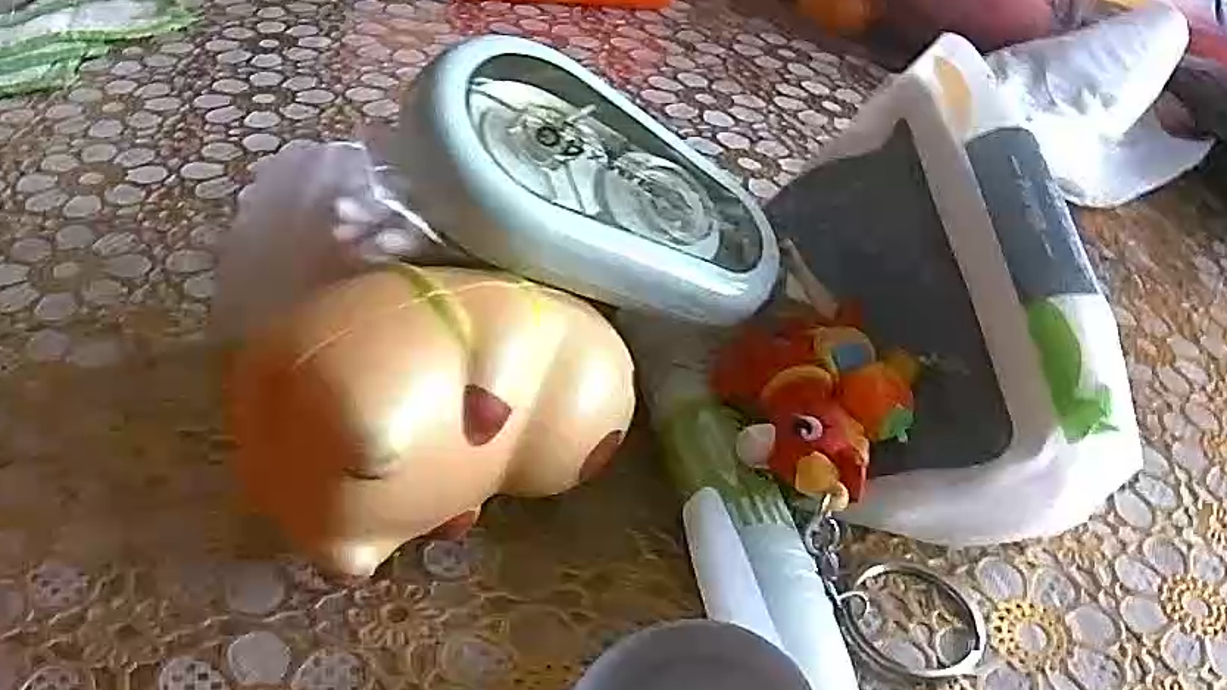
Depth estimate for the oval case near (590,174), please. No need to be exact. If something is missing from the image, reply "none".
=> 202 mm.
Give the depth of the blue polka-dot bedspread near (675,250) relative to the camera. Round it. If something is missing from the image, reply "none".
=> none
